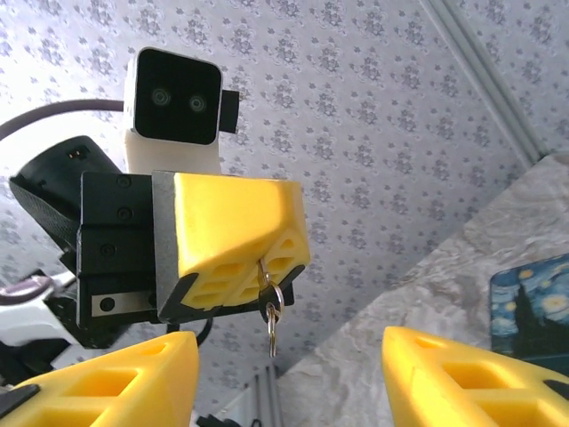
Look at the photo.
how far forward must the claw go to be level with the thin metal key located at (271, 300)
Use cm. About 2.1 cm.
